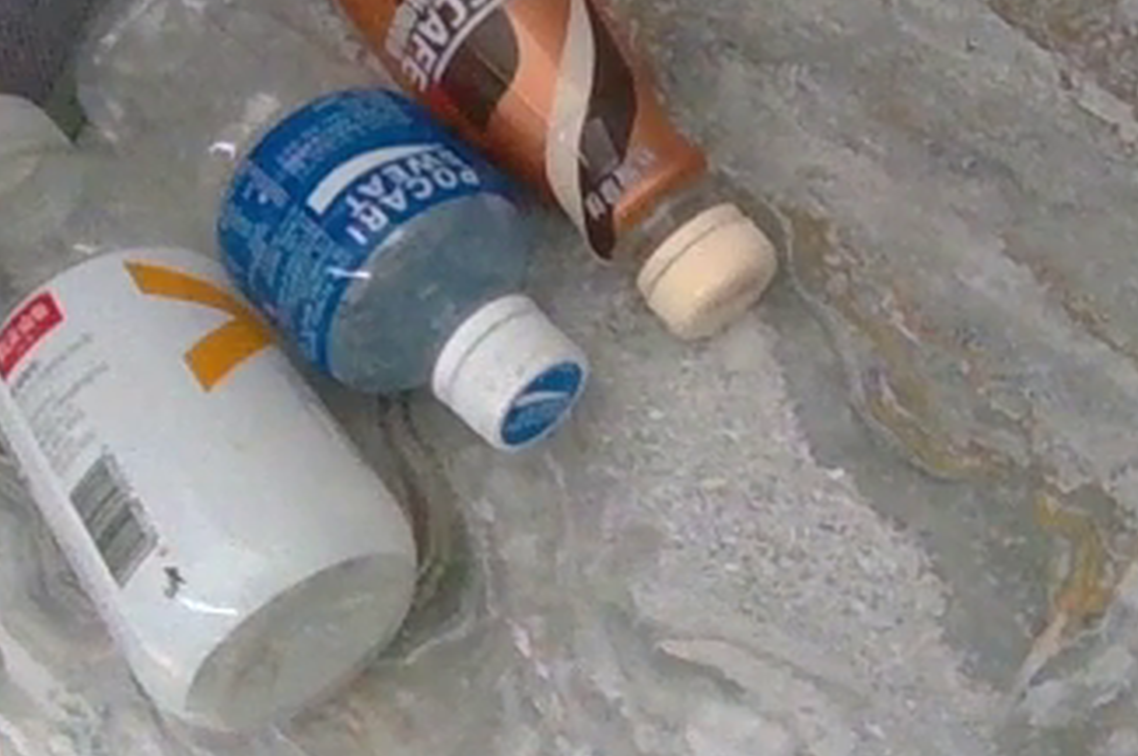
Query: If I want a cropped picture showing the white bottle at pixel column 243, row 551 without the brown bottle at pixel column 481, row 8, should I cut from the left or right side?
Result: Right.
Query: After a quarter turn clockwise of the image, which of the white bottle at pixel column 243, row 551 or the brown bottle at pixel column 481, row 8 lies closer to the left edge?
Result: The white bottle.
Query: In a swap of the white bottle at pixel column 243, row 551 and the brown bottle at pixel column 481, row 8, is the brown bottle at pixel column 481, row 8's trip across the image toward the left or right?
Result: Left.
